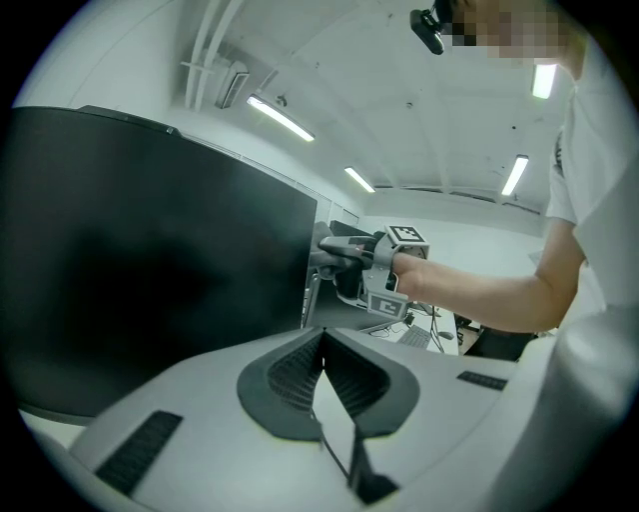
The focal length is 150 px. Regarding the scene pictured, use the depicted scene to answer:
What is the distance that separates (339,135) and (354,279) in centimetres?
372.9

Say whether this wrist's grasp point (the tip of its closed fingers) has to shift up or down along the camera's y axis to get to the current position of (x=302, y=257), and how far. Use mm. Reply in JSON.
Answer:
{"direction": "up", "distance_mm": 48}

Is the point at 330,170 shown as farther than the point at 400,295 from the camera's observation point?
Yes

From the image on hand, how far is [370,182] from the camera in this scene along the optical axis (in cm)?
459.4

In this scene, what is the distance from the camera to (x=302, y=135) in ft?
6.834

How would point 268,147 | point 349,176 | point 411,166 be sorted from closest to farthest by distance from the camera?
point 268,147, point 411,166, point 349,176

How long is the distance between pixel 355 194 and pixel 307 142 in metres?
2.185

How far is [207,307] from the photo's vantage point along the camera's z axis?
13.5 centimetres

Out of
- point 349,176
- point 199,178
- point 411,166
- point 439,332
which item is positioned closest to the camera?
point 199,178

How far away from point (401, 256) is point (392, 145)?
3673 millimetres

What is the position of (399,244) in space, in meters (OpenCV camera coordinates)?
(0.120, -0.015, 0.217)

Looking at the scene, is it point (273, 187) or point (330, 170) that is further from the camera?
point (330, 170)

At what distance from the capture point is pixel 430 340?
680 millimetres

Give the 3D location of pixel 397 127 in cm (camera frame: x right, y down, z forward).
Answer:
(142.0, -235.8, 213.9)

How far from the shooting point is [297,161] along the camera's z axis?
2888mm

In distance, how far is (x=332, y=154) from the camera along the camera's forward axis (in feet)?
11.452

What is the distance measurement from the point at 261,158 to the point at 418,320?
3.228 meters

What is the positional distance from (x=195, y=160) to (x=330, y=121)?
3.498 m

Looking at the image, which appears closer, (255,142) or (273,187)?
(273,187)

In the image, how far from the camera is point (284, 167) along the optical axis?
272.9cm

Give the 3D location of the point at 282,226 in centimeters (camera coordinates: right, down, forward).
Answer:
(-5.4, -3.8, 20.1)

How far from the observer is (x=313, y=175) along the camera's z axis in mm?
3243

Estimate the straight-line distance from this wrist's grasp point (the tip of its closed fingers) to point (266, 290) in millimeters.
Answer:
117

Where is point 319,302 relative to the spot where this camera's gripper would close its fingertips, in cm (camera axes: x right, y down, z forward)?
(-1.2, 6.4, 24.6)

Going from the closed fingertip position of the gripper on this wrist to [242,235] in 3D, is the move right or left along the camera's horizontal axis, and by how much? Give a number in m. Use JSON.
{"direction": "left", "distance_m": 0.098}

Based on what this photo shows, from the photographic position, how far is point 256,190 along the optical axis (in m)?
0.164

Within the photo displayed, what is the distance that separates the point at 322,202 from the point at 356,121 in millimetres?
1935
